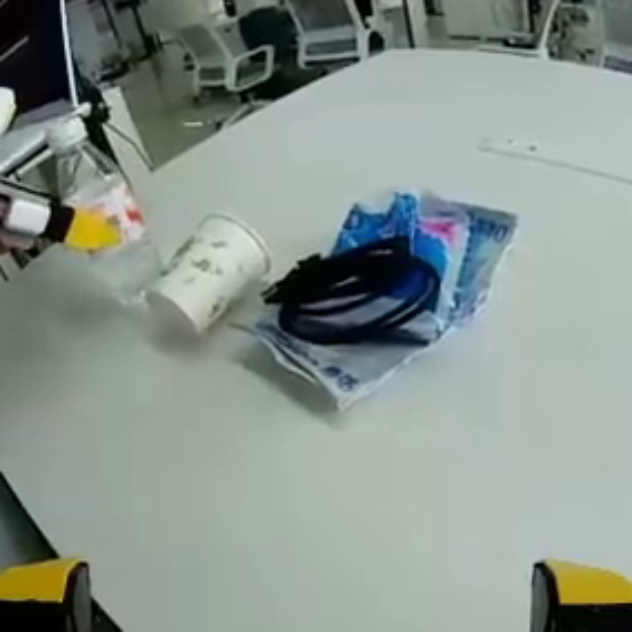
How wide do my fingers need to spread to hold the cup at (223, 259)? About 57 mm.
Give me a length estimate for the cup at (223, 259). It's about 88 mm long.
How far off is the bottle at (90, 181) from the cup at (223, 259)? Around 128 mm.
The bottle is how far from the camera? 324 mm.
